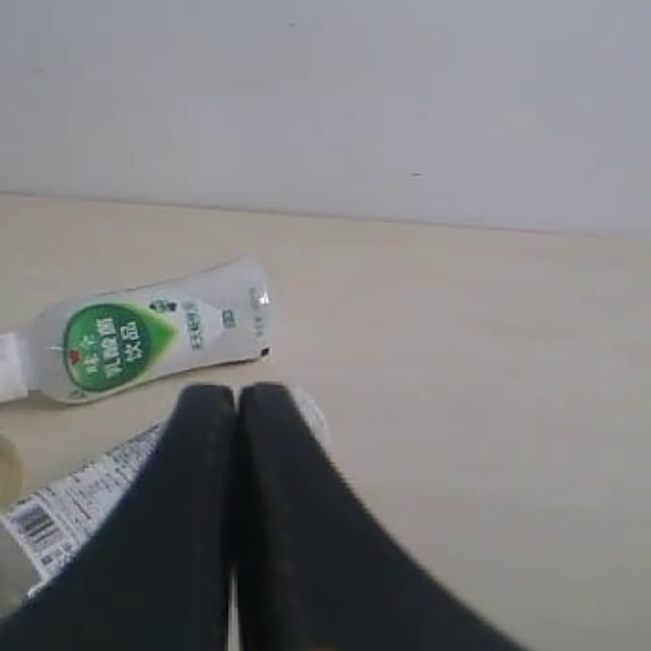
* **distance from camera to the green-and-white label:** 21.7in.
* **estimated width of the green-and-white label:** 2.4in.
